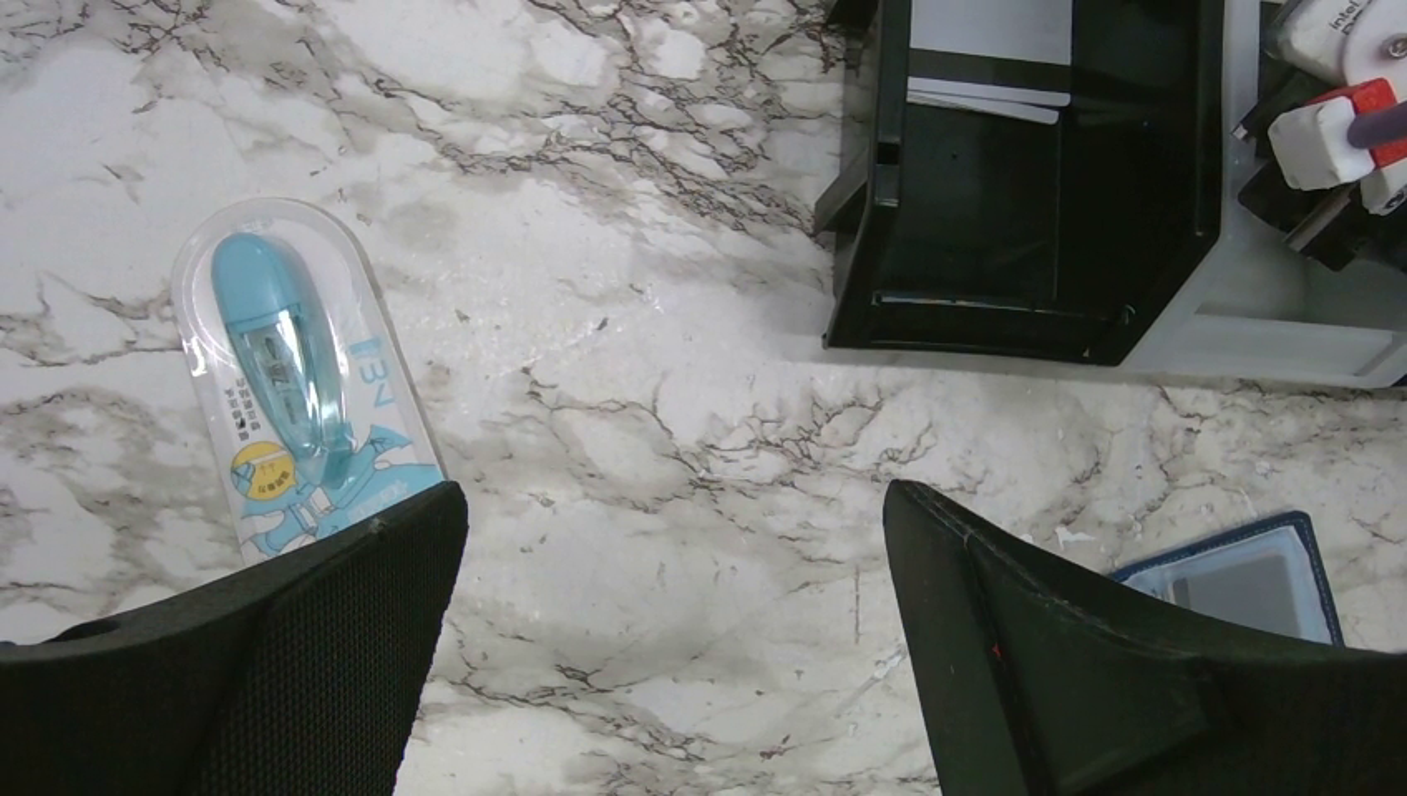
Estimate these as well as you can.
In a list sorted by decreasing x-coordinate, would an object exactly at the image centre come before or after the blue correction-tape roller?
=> Before
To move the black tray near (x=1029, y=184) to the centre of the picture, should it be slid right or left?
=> Left
